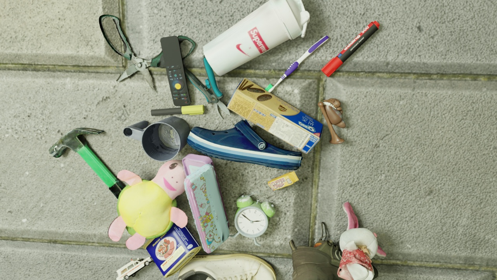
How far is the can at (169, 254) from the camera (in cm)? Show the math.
Edge pixels: (154, 262), (192, 235)
Real size across the view ~ 11.1 cm
Size in pixels = sqrt((192 - 154)**2 + (262 - 235)**2) = 47 px
Focal length ~ 360 px
Distance from the camera = focal length * real size / size in pixels = 360 * 11.1 / 47 = 85.0 cm
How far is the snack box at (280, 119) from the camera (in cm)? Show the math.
Edge pixels: (234, 91), (318, 141)
Real size across the view ~ 21.2 cm
Size in pixels = sqrt((318 - 234)**2 + (141 - 91)**2) = 98 px
Distance from the camera = focal length * real size / size in pixels = 360 * 21.2 / 98 = 77.9 cm
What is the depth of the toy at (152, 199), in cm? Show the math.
Edge pixels: (130, 171), (130, 249)
Real size across the view ~ 17.9 cm
Size in pixels = 249 - 171 = 78 px
Distance from the camera = focal length * real size / size in pixels = 360 * 17.9 / 78 = 82.6 cm
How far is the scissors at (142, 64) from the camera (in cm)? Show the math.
Edge pixels: (99, 18), (196, 46)
Real size across the view ~ 22.4 cm
Size in pixels = sqrt((196 - 99)**2 + (46 - 18)**2) = 101 px
Distance from the camera = focal length * real size / size in pixels = 360 * 22.4 / 101 = 79.8 cm
